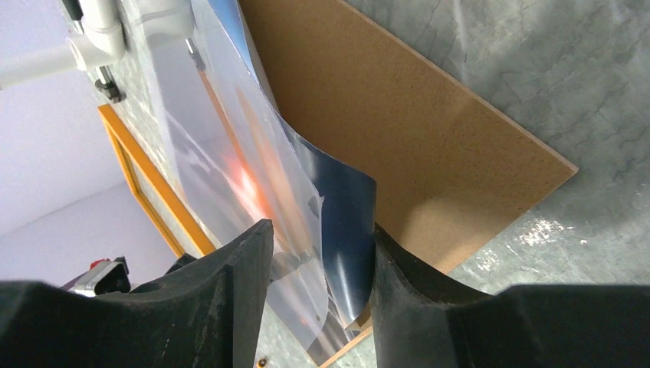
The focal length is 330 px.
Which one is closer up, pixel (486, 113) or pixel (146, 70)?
pixel (486, 113)

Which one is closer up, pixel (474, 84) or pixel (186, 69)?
pixel (474, 84)

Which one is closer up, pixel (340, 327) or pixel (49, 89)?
pixel (340, 327)

